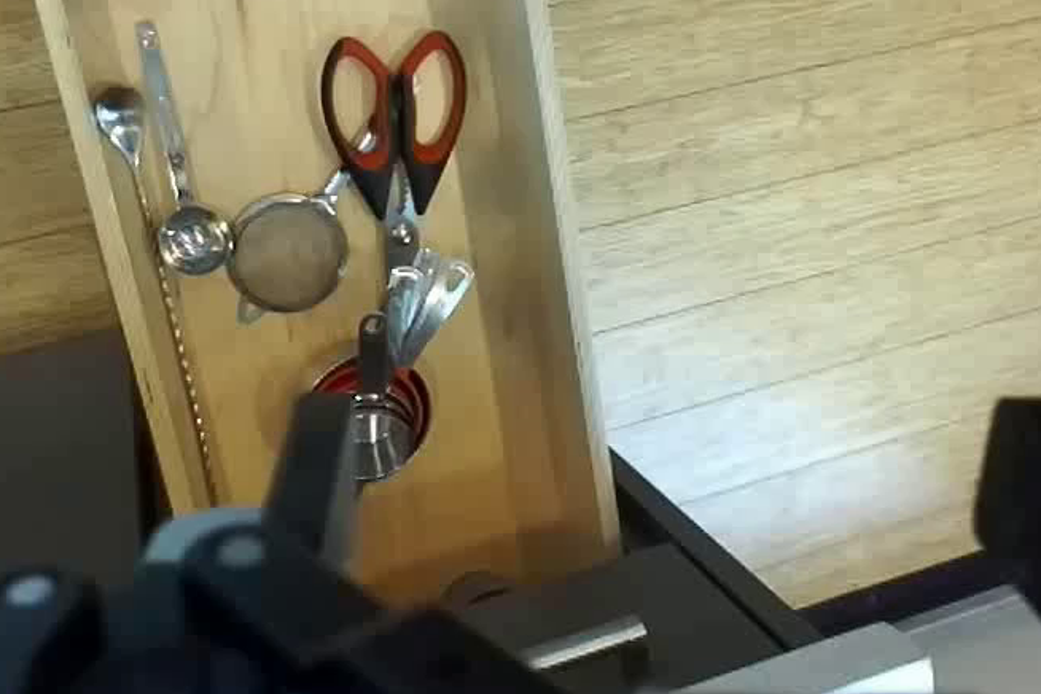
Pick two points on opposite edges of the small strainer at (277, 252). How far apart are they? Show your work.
Physical size ≈ 7.5 cm
Edges: (228, 267), (344, 233)
Size in the image = √((344 − 228)² + (267 − 233)²) = 121 px
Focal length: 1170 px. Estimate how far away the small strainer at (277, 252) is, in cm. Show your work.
Depth = focal length × physical size ÷ size in the image = 1170 × 7.5 ÷ 121 = 72.5 cm
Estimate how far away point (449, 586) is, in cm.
82.7
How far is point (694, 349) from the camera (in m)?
1.596
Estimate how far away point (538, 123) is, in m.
0.707
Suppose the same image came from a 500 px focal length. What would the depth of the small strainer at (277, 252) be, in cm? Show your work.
Depth = focal length × physical size ÷ size in the image = 500 × 7.5 ÷ 121 = 31.0 cm
